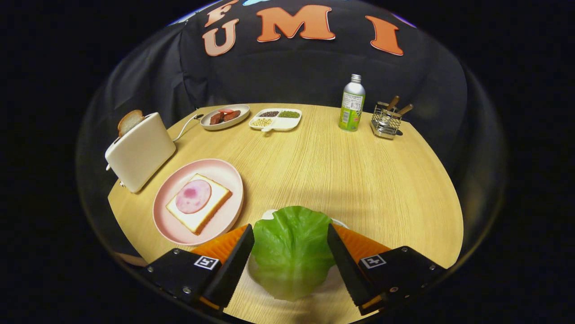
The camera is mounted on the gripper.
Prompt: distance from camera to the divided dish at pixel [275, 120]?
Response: Its depth is about 43.8 cm.

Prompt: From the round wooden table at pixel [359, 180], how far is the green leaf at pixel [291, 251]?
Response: I'd say 20.3 cm.

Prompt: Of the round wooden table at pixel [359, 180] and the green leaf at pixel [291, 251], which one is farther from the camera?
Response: The farther one is the round wooden table.

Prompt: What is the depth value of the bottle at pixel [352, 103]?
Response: About 33.1 cm.

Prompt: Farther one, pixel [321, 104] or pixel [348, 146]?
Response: My answer is pixel [321, 104].

